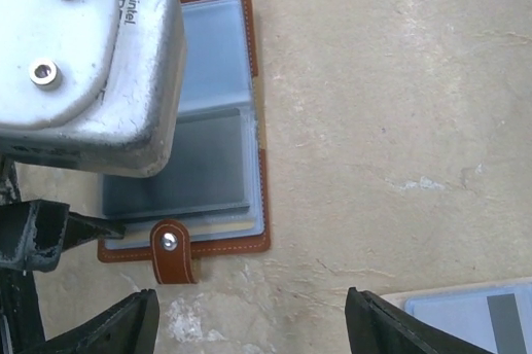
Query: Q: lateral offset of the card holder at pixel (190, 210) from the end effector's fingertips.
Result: Left: 3.5 centimetres
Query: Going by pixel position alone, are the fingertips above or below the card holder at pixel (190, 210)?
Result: Below
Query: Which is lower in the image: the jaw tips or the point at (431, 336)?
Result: The point at (431, 336)
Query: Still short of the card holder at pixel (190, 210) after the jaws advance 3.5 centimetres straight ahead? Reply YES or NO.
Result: YES
